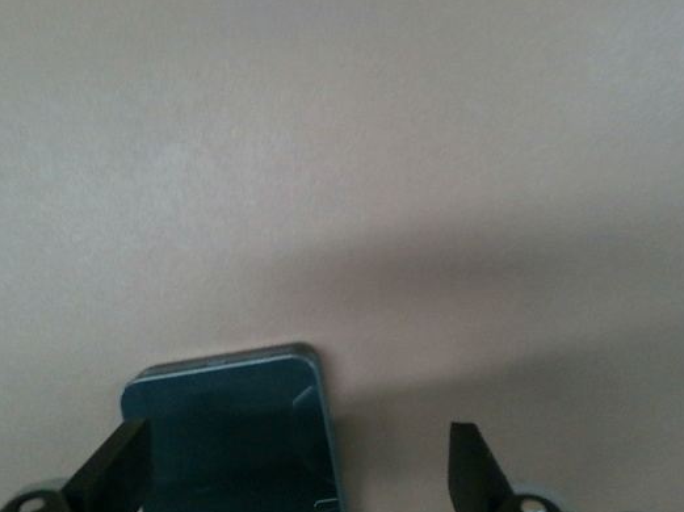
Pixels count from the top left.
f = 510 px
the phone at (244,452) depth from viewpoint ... 18.3 centimeters.
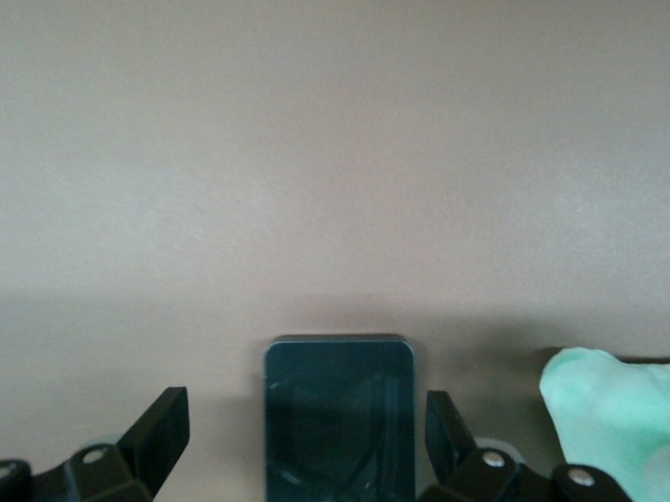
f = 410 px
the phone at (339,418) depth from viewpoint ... 19.5 centimeters.
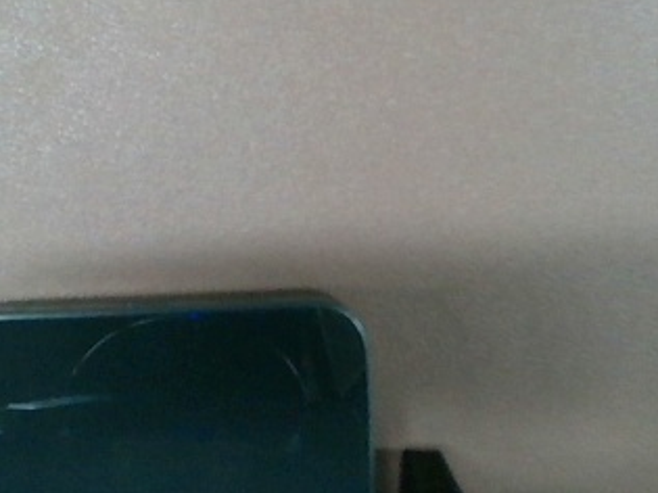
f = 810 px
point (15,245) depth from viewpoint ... 14.3 centimeters.
